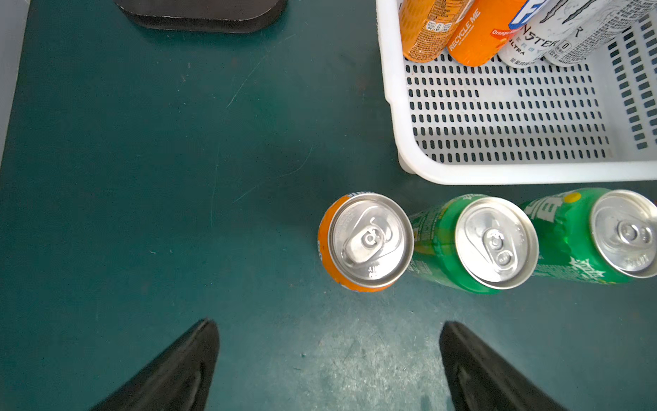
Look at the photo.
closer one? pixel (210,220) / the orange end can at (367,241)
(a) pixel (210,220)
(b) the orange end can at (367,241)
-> b
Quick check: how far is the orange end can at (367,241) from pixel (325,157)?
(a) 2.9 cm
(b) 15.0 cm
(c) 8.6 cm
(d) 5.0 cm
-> b
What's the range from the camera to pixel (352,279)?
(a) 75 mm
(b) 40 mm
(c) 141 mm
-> c
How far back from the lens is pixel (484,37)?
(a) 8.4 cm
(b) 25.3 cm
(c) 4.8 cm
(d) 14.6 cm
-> b
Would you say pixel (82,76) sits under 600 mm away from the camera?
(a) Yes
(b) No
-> a
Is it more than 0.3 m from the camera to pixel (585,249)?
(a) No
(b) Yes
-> a
